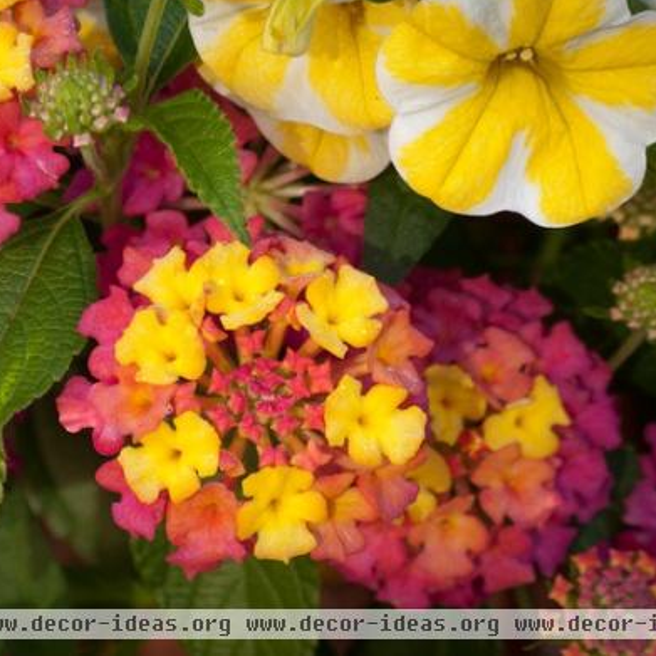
Can the hand, opened 3 inches, get around the lantana flower cluster at (250, 400)?
(A) Yes
(B) No
=> A
From the camera, how far is the lantana flower cluster at (250, 400)?
(A) 4 inches
(B) 8 inches
=> B
